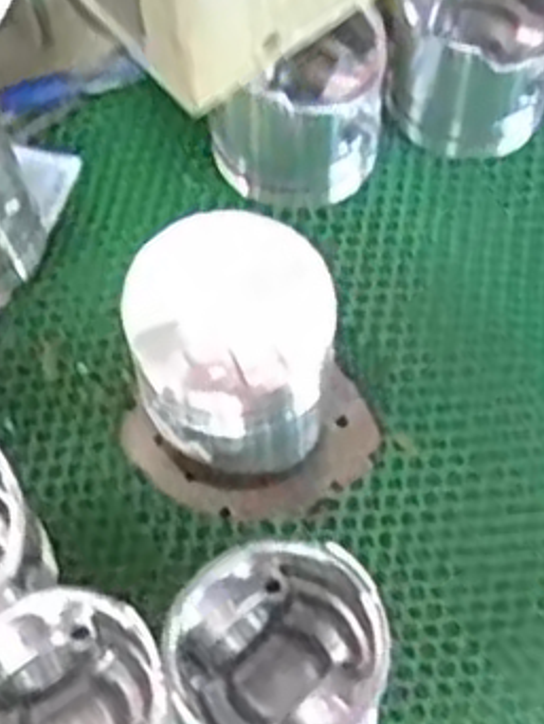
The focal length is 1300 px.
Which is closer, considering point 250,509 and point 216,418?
point 216,418

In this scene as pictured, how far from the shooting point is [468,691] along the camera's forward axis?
58.0 centimetres

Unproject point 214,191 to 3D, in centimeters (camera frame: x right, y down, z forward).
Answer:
(-3.0, -9.1, 70.3)

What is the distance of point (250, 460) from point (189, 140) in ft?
0.67

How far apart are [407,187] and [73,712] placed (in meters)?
0.33

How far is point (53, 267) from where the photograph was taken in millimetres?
686

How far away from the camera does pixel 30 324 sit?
0.67 m

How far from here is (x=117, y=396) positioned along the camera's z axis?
640 millimetres

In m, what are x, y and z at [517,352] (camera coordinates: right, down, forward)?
(0.124, -0.005, 0.653)

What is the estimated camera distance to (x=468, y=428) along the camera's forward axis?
63.0 cm

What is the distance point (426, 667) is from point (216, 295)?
0.643 ft

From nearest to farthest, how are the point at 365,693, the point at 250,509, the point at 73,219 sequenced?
the point at 365,693 → the point at 250,509 → the point at 73,219

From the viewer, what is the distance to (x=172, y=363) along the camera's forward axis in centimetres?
53.9

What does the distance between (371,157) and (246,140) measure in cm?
7.9

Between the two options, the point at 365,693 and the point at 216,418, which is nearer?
the point at 365,693

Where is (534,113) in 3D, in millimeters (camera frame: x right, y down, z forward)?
(145, -137, 722)

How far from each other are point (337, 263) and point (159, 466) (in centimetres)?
14.1

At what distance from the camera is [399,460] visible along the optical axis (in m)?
0.63

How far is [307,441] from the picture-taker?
629 mm

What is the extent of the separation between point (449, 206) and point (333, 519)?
0.640 feet

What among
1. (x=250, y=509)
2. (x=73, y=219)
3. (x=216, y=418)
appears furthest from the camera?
(x=73, y=219)

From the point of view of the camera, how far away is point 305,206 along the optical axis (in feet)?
2.26
